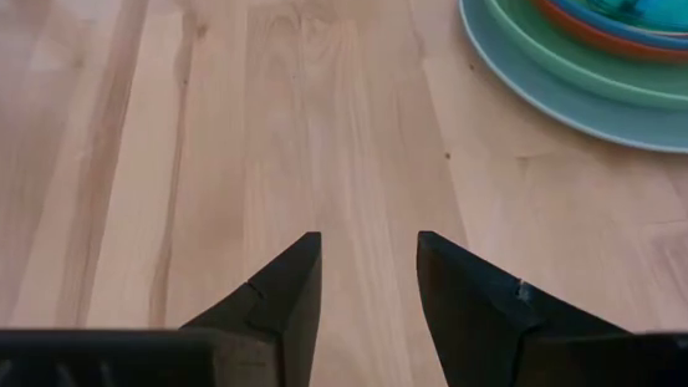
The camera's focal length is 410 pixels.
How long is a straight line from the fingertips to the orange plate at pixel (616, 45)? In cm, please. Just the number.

26

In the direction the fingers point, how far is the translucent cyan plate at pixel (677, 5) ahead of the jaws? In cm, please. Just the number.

22

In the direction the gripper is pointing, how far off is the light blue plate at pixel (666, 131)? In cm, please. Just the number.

16

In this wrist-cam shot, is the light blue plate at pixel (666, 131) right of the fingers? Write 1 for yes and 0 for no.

1

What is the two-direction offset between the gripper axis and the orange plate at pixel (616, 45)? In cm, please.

right: 18, then up: 5

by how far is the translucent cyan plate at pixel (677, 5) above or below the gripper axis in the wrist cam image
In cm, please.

up: 7

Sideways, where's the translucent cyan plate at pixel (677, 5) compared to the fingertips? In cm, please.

right: 24

